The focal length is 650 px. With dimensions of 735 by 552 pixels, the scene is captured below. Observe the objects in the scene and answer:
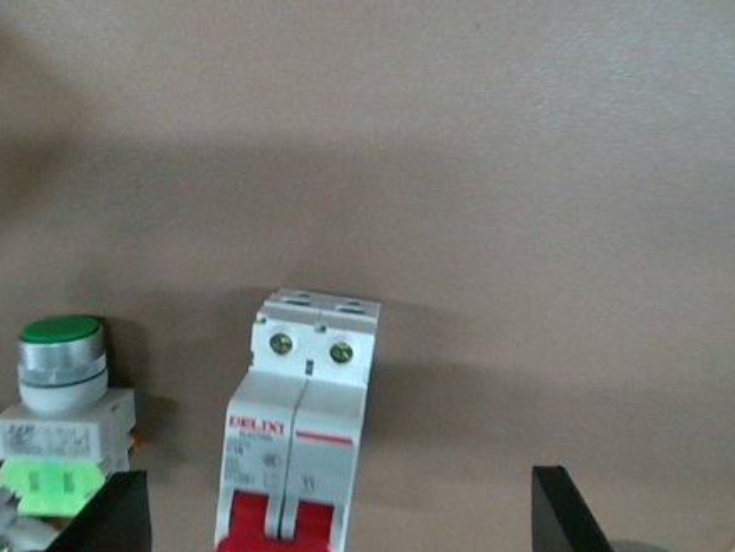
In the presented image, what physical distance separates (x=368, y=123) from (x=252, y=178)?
44 mm

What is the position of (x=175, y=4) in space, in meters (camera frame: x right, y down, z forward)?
(-0.063, -0.090, 0.211)

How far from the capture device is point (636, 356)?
0.229m

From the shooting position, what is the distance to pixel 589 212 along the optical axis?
218 mm

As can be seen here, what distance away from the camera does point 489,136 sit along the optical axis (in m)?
0.215

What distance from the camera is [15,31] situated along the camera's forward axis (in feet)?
0.711

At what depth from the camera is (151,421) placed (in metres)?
0.248

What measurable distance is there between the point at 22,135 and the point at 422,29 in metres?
0.142

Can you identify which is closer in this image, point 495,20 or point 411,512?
point 495,20

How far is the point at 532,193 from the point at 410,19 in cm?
7.1

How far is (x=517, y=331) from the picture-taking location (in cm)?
23.0

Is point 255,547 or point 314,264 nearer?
point 255,547

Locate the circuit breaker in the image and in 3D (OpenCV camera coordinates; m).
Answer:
[294, 452], at (-0.019, 0.047, 0.177)

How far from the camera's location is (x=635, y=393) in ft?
0.763

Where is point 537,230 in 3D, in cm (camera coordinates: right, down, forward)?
(5.9, -1.6, 22.1)

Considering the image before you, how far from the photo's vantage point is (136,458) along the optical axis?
252 millimetres

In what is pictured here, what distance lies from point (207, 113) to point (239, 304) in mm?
68

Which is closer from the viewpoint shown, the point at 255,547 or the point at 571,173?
the point at 255,547
